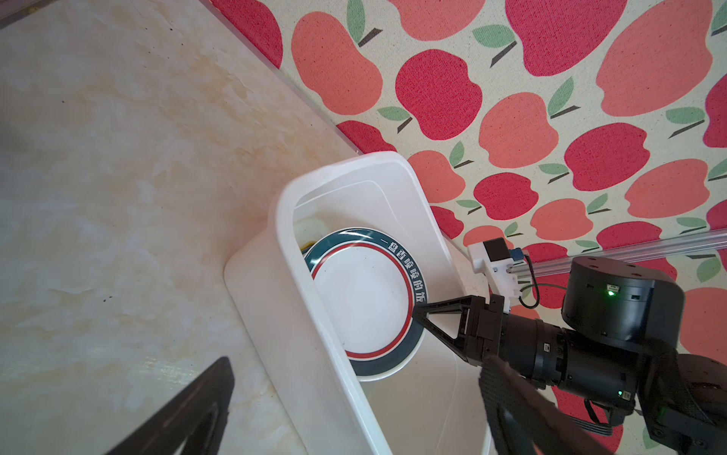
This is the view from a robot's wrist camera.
Input: Along the line the hand is pointing, how far ahead of the fingertips does the white plastic bin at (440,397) lie?
1. 35 millimetres 2. 299 millimetres 3. 146 millimetres 4. 71 millimetres
Output: 3
Input: Determine if the white plastic bin is positioned left of the end effector.
1. Yes 2. No
Output: 2
Input: how far sideways is the plate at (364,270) from the tool tip
Answer in mm.
Output: 8 millimetres to the right
Input: what depth is the plate at
1. 319 millimetres 2. 208 millimetres 3. 135 millimetres 4. 88 millimetres
Output: 1
Input: Before grasping, in my camera's picture, do I need to go up or down to point straight at the white plastic bin?
1. down 2. up
Output: 1
